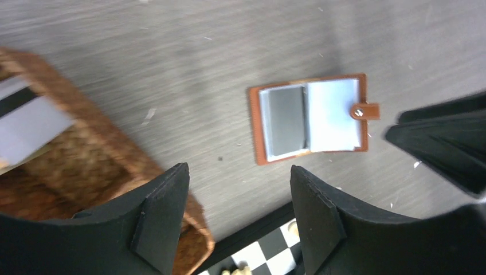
What's the approach-axis offset to the brown wicker basket at (93, 166) from the fingertips? In m, please. 0.068
